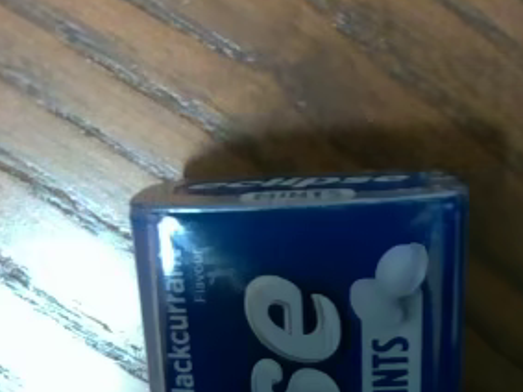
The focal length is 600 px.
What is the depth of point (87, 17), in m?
0.084
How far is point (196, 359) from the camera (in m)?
0.073
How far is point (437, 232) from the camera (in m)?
0.068
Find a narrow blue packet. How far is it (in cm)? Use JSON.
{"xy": [302, 267], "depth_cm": 7.0}
